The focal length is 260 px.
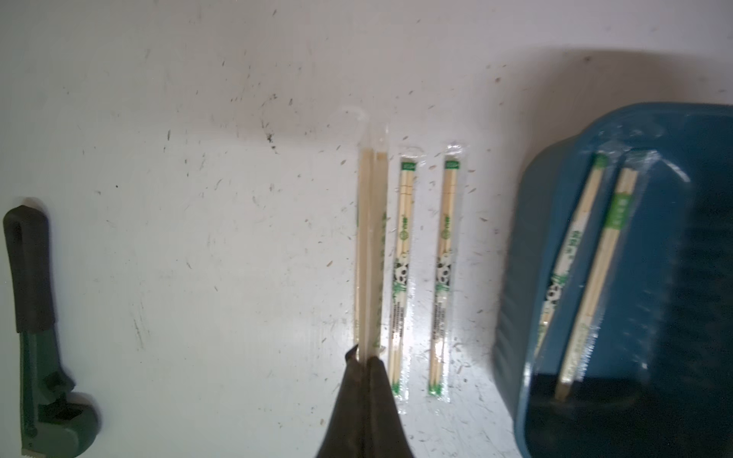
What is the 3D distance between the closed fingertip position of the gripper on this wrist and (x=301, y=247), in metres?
0.150

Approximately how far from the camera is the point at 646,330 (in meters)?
0.226

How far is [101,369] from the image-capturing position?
25.2 centimetres

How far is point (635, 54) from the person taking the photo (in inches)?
7.86

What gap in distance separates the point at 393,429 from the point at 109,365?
13.00 inches

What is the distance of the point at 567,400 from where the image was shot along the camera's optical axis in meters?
0.239

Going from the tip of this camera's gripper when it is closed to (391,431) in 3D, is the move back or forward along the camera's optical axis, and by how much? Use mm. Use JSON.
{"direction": "back", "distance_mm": 33}

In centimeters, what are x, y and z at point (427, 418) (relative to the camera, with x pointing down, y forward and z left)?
(17.5, 25.0, -6.0)

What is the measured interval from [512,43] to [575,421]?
313mm

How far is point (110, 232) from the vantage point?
232mm

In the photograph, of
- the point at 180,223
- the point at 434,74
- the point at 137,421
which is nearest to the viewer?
the point at 434,74

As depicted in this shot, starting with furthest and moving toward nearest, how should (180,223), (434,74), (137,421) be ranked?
1. (137,421)
2. (180,223)
3. (434,74)

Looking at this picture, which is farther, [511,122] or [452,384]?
[452,384]

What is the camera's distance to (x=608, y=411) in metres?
0.235

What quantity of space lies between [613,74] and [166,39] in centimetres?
35.9

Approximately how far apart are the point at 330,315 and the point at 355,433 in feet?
0.594

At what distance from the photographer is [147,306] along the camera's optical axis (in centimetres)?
24.1

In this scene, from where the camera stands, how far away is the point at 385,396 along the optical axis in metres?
0.073

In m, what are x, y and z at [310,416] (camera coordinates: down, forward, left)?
(0.176, 0.254, 0.055)

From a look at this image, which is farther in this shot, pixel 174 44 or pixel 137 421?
pixel 137 421

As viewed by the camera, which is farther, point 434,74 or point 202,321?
point 202,321

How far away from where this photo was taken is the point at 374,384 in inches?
3.09

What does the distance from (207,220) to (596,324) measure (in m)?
0.355

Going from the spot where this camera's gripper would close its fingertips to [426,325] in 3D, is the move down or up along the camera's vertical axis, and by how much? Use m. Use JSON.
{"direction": "down", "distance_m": 0.035}

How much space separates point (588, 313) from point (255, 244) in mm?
299

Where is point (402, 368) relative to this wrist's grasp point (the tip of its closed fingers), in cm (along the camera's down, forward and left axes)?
(7.5, 14.8, -3.4)

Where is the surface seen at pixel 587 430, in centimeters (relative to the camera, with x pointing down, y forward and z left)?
(17.0, 22.7, -19.7)
